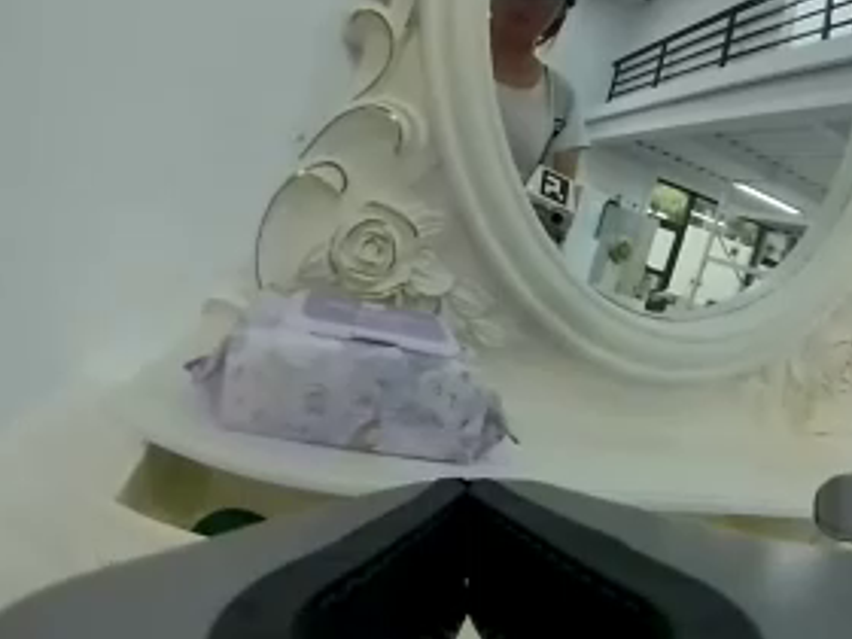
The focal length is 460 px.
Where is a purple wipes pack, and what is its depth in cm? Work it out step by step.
Pixel: (348, 375)
Edge pixels: (210, 352), (493, 392)
Size in pixels = sqrt((493 - 210)^2 + (392 - 352)^2) = 286 px
Actual size ≈ 15.0 cm
Depth = focal length * actual size / size in pixels = 460 * 15.0 / 286 = 24.1 cm
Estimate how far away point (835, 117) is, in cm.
279.6
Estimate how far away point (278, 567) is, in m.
0.07
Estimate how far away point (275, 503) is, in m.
0.25
